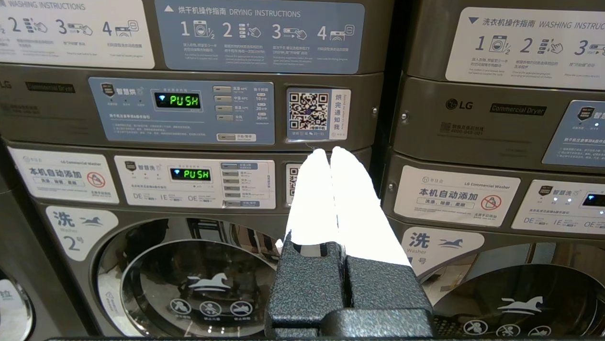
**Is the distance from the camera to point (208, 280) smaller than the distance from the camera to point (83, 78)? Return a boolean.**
false

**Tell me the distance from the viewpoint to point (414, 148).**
Its depth is about 522 mm.

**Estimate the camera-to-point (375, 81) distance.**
Looks like 495 mm.

